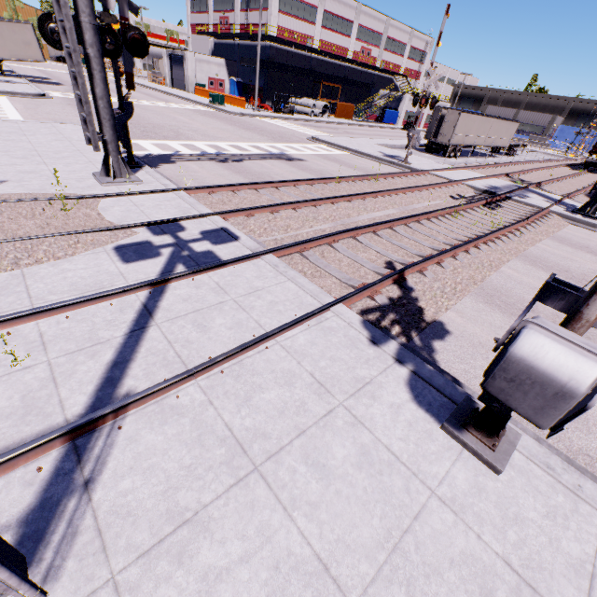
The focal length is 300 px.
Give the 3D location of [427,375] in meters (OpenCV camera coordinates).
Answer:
(1.83, 1.09, 4.22)

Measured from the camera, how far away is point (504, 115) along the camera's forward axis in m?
77.1

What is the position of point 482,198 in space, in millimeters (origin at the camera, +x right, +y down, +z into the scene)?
(9378, -5105, 15195)

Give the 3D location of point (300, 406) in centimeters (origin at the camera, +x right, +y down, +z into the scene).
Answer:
(3, 128, 354)

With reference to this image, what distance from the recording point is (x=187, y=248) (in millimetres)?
6242

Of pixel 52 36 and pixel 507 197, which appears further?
pixel 507 197

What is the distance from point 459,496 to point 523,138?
98003 millimetres

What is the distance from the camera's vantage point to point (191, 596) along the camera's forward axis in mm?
2139

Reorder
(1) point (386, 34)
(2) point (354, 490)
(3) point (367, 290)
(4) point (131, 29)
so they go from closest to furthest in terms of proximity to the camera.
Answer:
(2) point (354, 490)
(3) point (367, 290)
(4) point (131, 29)
(1) point (386, 34)

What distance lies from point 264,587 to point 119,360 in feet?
9.25

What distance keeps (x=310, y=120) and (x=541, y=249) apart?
3490 cm

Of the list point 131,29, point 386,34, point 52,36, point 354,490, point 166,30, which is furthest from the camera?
point 166,30

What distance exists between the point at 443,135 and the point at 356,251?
2737cm

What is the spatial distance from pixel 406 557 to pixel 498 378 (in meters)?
1.70

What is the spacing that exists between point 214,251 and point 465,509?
5.69 meters

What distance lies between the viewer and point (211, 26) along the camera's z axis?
48438 millimetres

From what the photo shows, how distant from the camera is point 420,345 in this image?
5188 millimetres

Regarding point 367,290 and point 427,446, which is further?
point 367,290

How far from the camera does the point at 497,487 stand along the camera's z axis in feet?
10.2

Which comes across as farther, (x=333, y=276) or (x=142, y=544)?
(x=333, y=276)

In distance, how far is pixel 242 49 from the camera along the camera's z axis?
45031mm

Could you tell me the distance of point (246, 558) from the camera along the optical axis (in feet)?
7.72

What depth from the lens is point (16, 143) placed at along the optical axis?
1065 cm
